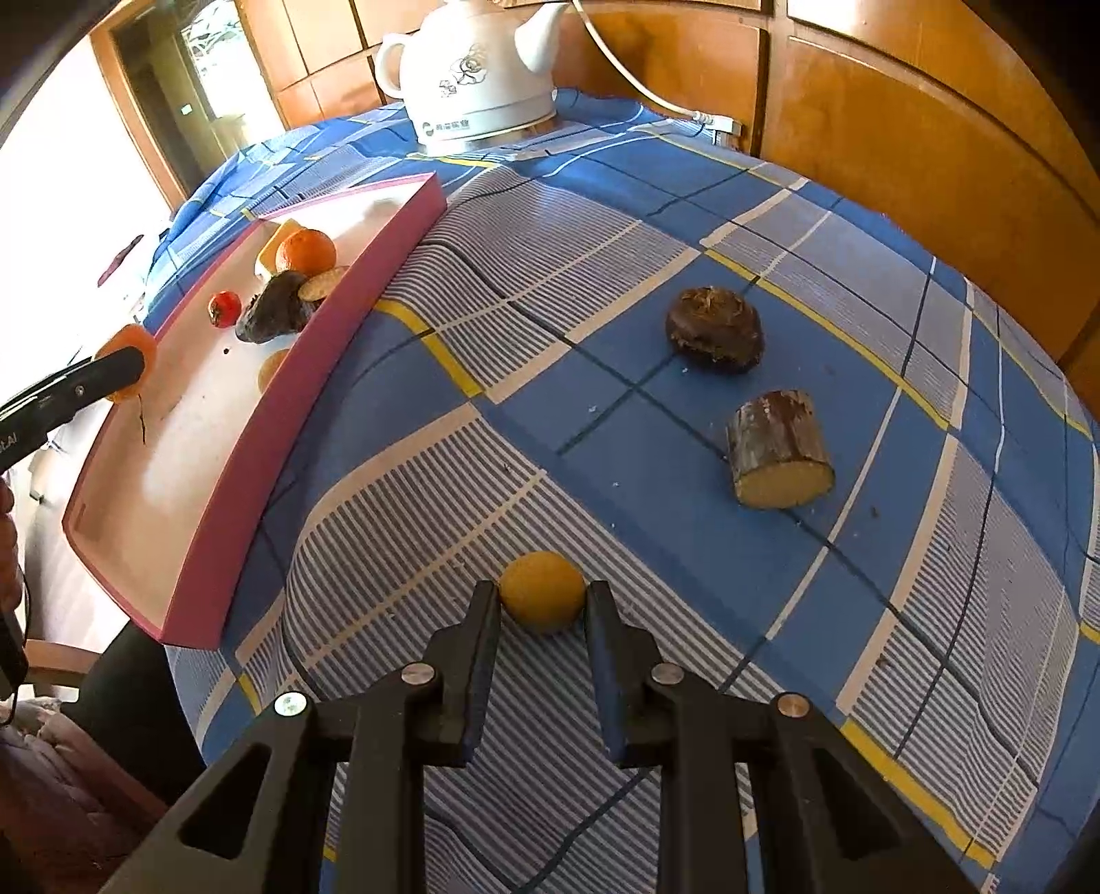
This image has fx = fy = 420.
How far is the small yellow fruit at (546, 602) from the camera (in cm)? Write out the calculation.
Actual size ≈ 2.4 cm
Edges: (532, 551), (555, 631)
Size in the image = √((555 − 532)² + (631 − 551)²) = 83 px
Depth = focal length × actual size / size in the image = 420 × 2.4 / 83 = 12.1 cm
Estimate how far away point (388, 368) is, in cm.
15.7
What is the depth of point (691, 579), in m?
0.127
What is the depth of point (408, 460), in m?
0.145
